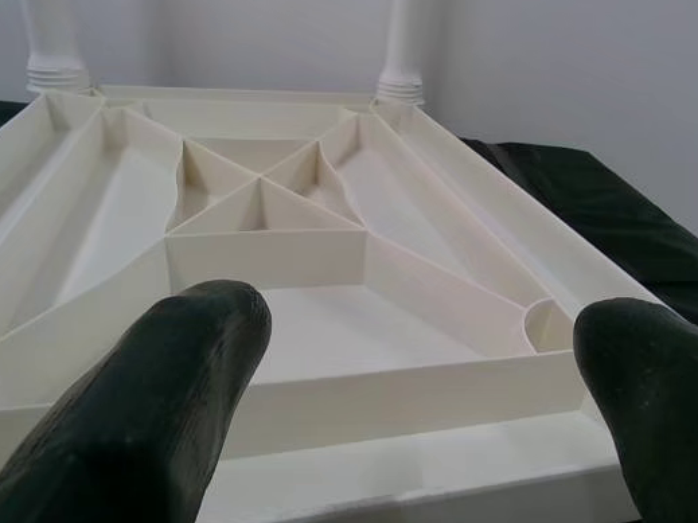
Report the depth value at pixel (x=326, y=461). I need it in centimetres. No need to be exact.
16 cm

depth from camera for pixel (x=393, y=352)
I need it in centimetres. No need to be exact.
23 cm

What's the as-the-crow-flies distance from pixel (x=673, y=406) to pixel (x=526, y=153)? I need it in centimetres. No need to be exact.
58 cm

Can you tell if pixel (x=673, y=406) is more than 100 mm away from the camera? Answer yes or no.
no

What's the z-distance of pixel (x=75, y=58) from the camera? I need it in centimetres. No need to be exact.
49 cm

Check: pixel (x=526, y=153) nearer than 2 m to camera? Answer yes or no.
yes

